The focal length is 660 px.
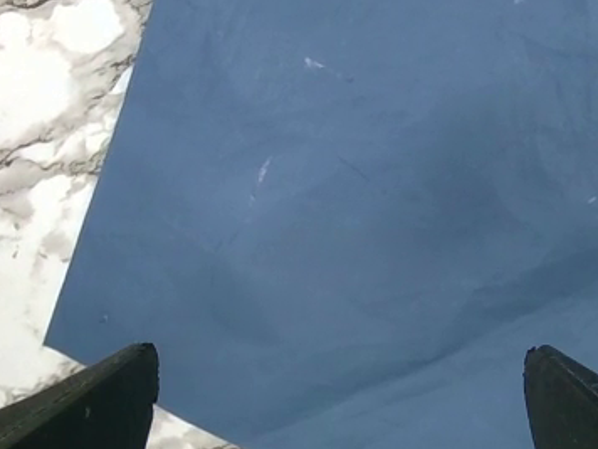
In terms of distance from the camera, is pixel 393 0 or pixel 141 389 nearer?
pixel 141 389

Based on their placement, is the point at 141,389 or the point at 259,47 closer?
the point at 141,389

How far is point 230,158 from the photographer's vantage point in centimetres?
29.7

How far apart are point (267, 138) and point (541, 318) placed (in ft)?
0.47

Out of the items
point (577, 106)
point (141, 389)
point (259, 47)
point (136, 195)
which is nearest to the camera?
point (141, 389)

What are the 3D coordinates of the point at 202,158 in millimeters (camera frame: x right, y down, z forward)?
(-42, -28, 300)

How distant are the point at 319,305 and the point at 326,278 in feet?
0.04

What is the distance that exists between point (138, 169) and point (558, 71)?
0.611ft

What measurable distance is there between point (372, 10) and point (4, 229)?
0.647 feet

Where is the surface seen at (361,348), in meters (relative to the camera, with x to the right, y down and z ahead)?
(0.029, 0.057, 0.299)

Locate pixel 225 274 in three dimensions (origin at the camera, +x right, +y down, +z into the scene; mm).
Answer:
(-33, 24, 306)

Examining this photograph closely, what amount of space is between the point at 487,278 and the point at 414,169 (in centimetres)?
5.8

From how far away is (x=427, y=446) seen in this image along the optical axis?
30.1 centimetres

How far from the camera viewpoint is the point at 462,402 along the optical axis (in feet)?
0.96

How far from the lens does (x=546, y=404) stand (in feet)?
0.42

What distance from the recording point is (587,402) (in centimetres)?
10.3

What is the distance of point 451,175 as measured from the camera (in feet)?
0.92

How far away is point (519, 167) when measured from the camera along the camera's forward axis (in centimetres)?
27.4

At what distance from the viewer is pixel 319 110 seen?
0.29 meters

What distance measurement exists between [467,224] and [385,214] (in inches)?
1.42

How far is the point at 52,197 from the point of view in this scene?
0.32m

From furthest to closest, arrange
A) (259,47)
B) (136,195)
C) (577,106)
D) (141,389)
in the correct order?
(136,195) > (259,47) > (577,106) > (141,389)

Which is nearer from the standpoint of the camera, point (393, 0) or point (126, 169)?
point (393, 0)
